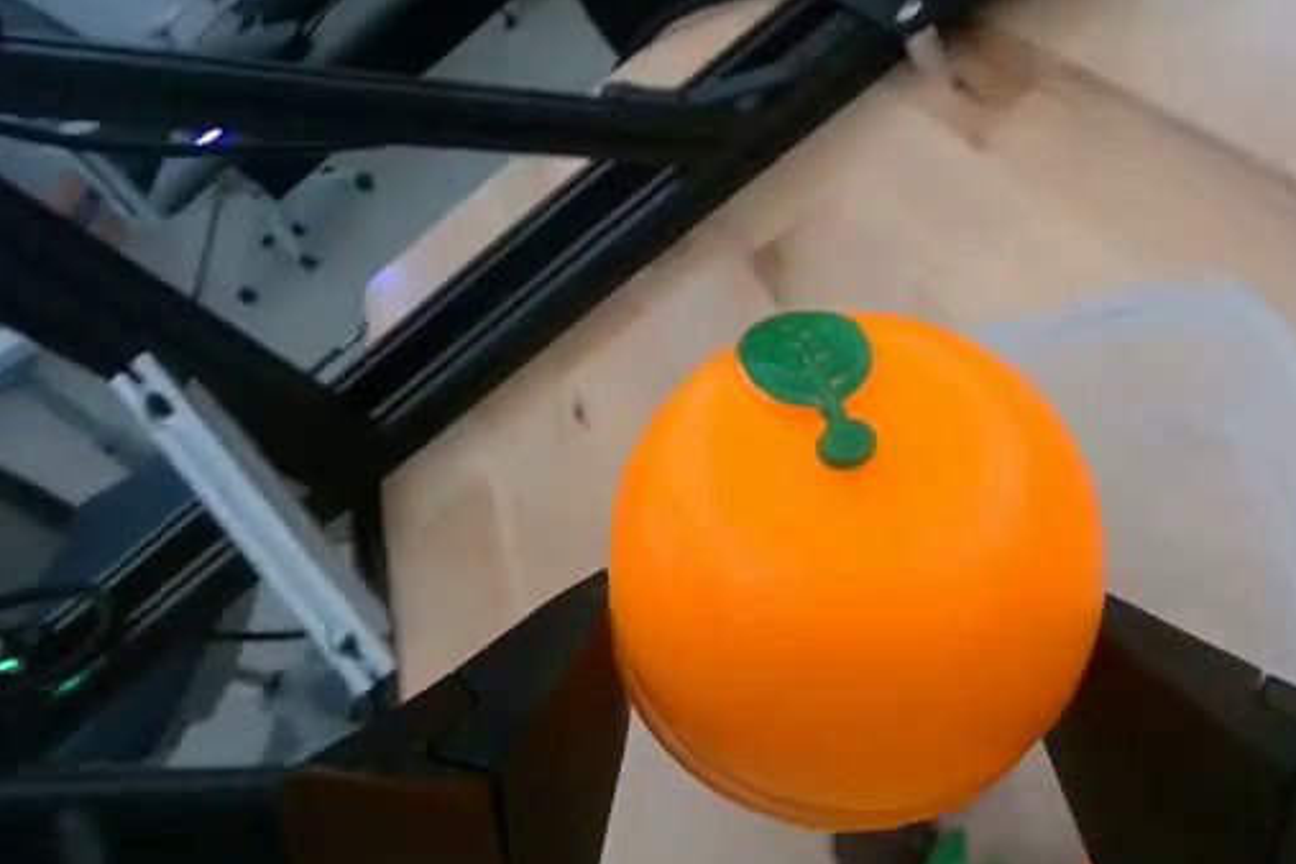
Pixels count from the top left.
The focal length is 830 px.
Do you know how wide the toy orange is? (Unit: cm)
=> The toy orange: about 5.0 centimetres.
How far from the camera would you say the toy orange is? (Unit: cm)
=> Around 7.5 centimetres.
